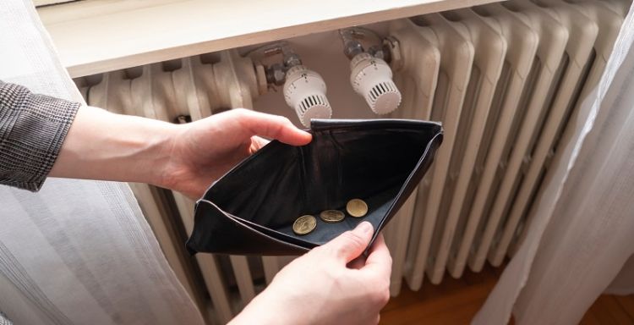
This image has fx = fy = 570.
Along the camera's viewing axis, the radiator knob at (306, 95) is 0.593 metres out.
Along the camera's viewing axis, the thermostatic radiator valve at (370, 69) is 0.605 metres out.
A gripper closing on the thermostatic radiator valve at (370, 69) needs an opening of about 0.046 metres.
The radiator knob at (306, 95) has a width of 0.044 metres.
